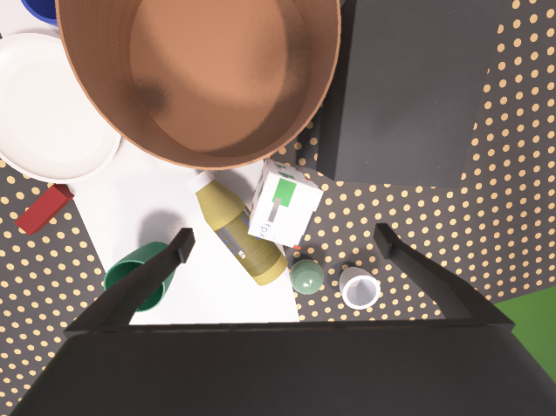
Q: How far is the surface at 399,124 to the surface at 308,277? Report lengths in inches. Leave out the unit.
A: 7.4
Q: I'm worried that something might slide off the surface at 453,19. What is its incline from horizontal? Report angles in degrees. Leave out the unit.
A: 0
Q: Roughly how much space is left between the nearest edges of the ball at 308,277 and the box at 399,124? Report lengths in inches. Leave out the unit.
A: 4.3
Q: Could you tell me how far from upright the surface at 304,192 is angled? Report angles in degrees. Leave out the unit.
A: 90
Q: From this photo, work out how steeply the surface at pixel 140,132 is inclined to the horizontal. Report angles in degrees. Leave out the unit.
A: 89
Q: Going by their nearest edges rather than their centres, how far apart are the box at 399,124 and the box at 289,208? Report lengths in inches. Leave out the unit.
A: 0.9
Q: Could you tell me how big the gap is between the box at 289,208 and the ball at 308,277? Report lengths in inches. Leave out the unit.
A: 2.9
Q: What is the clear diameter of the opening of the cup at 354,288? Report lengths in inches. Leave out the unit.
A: 1.5
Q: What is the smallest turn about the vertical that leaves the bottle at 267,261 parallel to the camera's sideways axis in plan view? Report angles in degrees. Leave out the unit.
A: 55
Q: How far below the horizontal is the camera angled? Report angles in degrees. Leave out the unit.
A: 75
